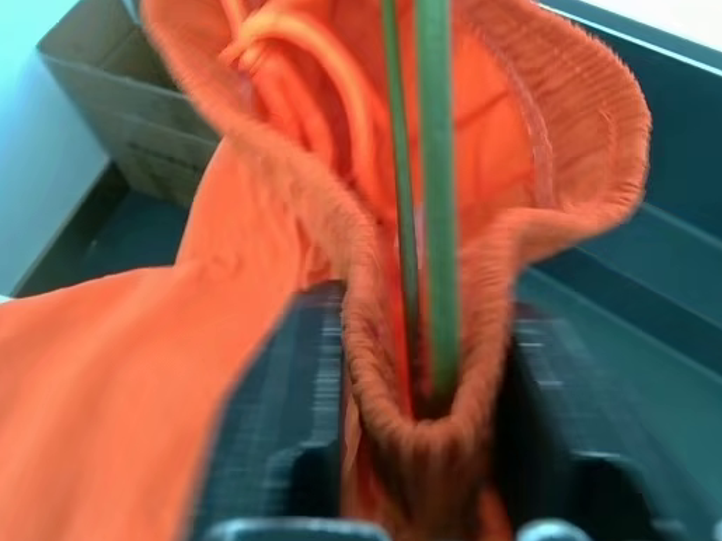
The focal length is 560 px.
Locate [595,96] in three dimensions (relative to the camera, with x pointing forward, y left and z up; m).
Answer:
(0.113, -0.049, 0.036)

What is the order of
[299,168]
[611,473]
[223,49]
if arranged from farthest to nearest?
[223,49] → [299,168] → [611,473]

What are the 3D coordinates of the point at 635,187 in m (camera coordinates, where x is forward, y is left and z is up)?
(0.098, -0.050, 0.015)

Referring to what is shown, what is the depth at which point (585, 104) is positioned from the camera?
11.4cm

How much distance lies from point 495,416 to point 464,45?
0.088 m

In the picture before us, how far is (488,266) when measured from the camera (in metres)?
0.070

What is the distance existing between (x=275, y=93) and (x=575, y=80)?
6.5 centimetres

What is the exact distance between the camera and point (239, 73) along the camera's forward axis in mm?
122

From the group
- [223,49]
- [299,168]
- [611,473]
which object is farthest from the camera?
[223,49]

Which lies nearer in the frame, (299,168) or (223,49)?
(299,168)

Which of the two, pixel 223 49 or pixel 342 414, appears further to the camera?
pixel 223 49

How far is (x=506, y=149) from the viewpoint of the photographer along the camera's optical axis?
122 mm

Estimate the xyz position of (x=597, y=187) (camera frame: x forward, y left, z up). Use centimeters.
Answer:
(10.5, -4.6, 1.6)

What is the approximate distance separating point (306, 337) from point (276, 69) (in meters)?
0.077

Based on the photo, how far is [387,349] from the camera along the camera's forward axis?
0.229 ft

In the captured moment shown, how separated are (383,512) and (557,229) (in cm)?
4.6

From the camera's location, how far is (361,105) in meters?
0.123

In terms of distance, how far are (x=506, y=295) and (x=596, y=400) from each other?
16mm

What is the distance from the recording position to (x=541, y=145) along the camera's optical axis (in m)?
0.120

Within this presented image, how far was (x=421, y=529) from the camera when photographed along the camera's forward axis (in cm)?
6.8

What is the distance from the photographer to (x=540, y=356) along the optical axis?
0.064 metres

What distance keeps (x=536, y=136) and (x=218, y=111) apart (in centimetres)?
6.8
